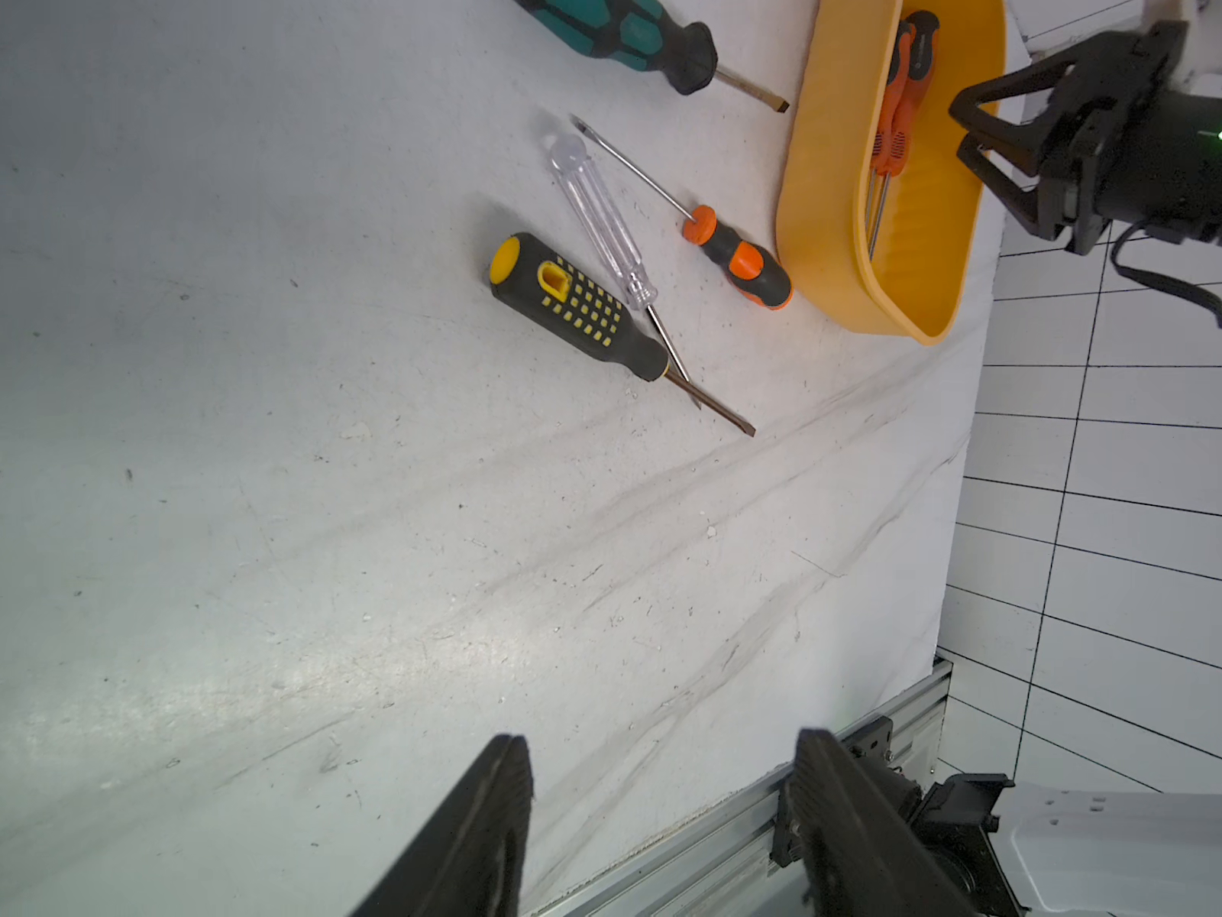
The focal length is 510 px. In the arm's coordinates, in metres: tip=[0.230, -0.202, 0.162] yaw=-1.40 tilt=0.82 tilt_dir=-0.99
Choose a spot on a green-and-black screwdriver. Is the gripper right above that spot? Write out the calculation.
Green-and-black screwdriver: pixel (625, 30)
Where the gripper would land: (385, 552)
Offset right in the picture ≈ 0.095 m
Offset up in the picture ≈ 0.189 m
Picture right, in the arm's axes = (cos(yaw), sin(yaw)) = (cos(-1.40), sin(-1.40)) = (0.170, -0.985)
Picture up, in the arm's axes = (-sin(yaw), cos(yaw)) = (0.985, 0.170)
Move = offset right · picture right + offset up · picture up = 0.095 · (0.170, -0.985) + 0.189 · (0.985, 0.170) = (0.202, -0.061) m
New position = tip + move = (0.230, -0.202) + (0.202, -0.061) = (0.432, -0.263) m
Length of the move = √(0.202² + (-0.061)²) = 0.211 m
Lined up (within 0.02 m)? 0.211 ≥ 0.02, so no
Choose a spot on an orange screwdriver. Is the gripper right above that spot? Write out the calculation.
Orange screwdriver: pixel (906, 138)
Where the gripper would land: (385, 552)
Offset right in the picture ≈ 0.360 m
Offset up in the picture ≈ 0.216 m
Picture right, in the arm's axes = (cos(yaw), sin(yaw)) = (cos(-1.40), sin(-1.40)) = (0.170, -0.985)
Picture up, in the arm's axes = (-sin(yaw), cos(yaw)) = (0.985, 0.170)
Move = offset right · picture right + offset up · picture up = 0.360 · (0.170, -0.985) + 0.216 · (0.985, 0.170) = (0.274, -0.318) m
New position = tip + move = (0.230, -0.202) + (0.274, -0.318) = (0.504, -0.520) m
Length of the move = √(0.274² + (-0.318)²) = 0.420 m
Lined up (within 0.02 m)? 0.420 ≥ 0.02, so no
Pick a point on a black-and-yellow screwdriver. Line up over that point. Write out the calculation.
Black-and-yellow screwdriver: pixel (539, 281)
Where the gripper would land: (385, 552)
Offset right in the picture ≈ 0.054 m
Offset up in the picture ≈ 0.094 m
Picture right, in the arm's axes = (cos(yaw), sin(yaw)) = (cos(-1.40), sin(-1.40)) = (0.170, -0.985)
Picture up, in the arm's axes = (-sin(yaw), cos(yaw)) = (0.985, 0.170)
Move = offset right · picture right + offset up · picture up = 0.054 · (0.170, -0.985) + 0.094 · (0.985, 0.170) = (0.102, -0.037) m
New position = tip + move = (0.230, -0.202) + (0.102, -0.037) = (0.332, -0.239) m
Length of the move = √(0.102² + (-0.037)²) = 0.109 m
Lined up before the move (within 0.02 m)? 0.109 ≥ 0.02, so no
